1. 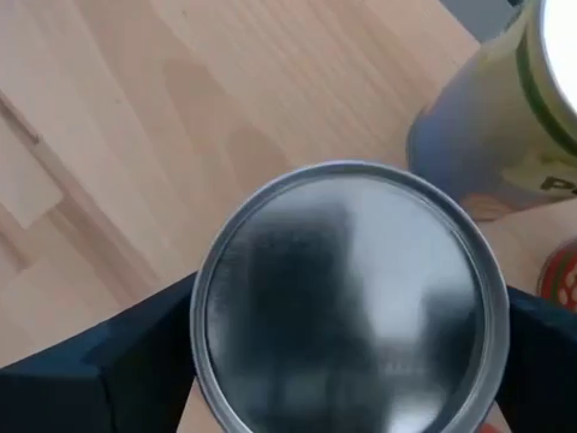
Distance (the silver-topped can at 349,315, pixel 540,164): 7.4 cm
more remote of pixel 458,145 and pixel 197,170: pixel 197,170
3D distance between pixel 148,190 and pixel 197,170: 2.4 cm
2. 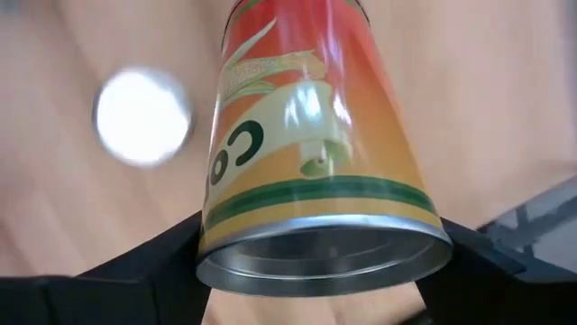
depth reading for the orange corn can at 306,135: 7.2 cm
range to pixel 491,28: 37.6 cm
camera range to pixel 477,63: 38.2 cm
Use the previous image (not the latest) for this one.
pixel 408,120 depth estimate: 19.2 cm
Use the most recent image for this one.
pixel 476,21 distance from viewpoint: 37.0 cm
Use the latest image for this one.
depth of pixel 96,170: 30.1 cm
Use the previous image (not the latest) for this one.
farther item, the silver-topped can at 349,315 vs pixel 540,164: pixel 540,164
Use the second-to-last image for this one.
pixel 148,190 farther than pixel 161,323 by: 10.5 cm
